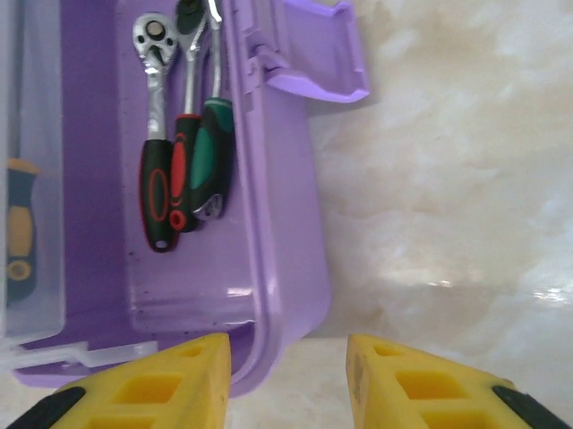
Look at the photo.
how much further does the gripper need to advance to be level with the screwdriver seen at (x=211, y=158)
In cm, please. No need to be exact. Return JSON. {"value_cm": 11}
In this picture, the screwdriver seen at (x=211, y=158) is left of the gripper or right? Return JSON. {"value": "left"}
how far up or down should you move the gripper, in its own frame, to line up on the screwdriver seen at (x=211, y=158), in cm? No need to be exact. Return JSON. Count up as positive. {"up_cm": 2}
